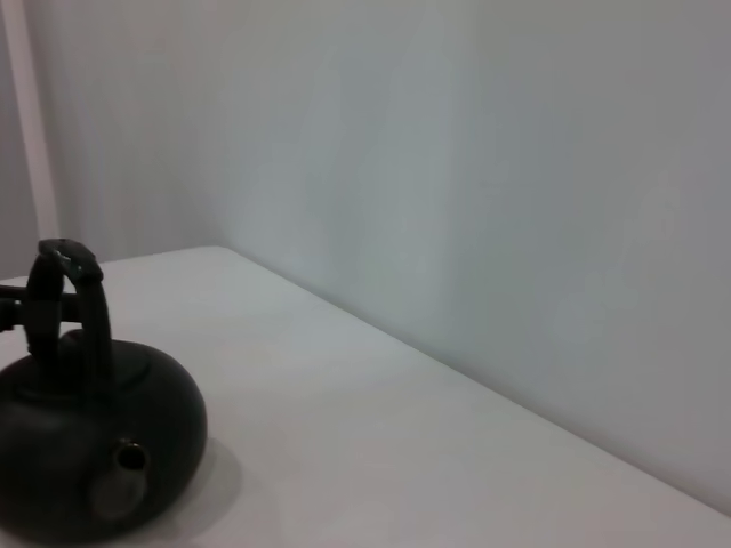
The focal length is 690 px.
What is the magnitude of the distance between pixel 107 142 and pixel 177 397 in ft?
2.777

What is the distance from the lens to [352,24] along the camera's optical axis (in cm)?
58.3

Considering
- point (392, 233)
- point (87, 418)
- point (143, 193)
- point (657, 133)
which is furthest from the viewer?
point (143, 193)

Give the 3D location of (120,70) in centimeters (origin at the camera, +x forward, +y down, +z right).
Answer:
(100.0, -29.5, -36.1)

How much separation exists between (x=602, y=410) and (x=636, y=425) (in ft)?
0.084

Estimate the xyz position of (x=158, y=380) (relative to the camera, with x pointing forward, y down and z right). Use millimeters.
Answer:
(391, 59, -121)

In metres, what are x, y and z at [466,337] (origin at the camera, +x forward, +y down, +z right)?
(0.578, 0.052, 0.078)

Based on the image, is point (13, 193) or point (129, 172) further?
point (13, 193)

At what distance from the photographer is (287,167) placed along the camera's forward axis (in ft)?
2.372

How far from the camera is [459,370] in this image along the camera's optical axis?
0.596 metres

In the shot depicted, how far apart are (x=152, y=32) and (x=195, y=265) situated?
30.9 cm

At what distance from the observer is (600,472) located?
0.457 m

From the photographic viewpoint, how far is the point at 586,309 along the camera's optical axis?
0.475 metres

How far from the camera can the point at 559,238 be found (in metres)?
0.475

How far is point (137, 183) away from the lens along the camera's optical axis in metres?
1.073

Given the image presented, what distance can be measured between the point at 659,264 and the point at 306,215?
0.388 meters

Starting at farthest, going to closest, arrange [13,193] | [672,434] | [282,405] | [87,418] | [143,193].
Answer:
1. [13,193]
2. [143,193]
3. [282,405]
4. [672,434]
5. [87,418]

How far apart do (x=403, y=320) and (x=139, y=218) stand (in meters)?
0.627

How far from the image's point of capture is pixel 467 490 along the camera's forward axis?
43.3 centimetres

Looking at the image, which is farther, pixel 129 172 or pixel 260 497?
pixel 129 172

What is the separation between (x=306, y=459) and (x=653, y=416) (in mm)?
230

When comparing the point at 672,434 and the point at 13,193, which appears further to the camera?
the point at 13,193

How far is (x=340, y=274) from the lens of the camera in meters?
0.702
